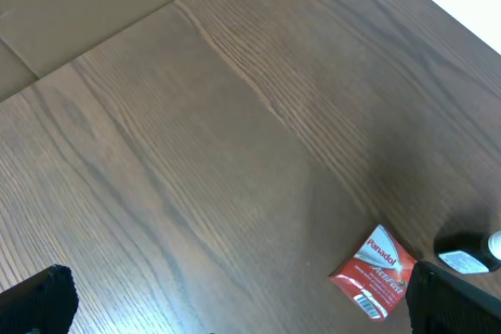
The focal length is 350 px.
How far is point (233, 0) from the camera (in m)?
0.587
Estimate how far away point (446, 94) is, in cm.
52.4
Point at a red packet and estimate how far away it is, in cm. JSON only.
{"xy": [373, 277], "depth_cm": 39.7}
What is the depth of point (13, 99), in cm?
52.0
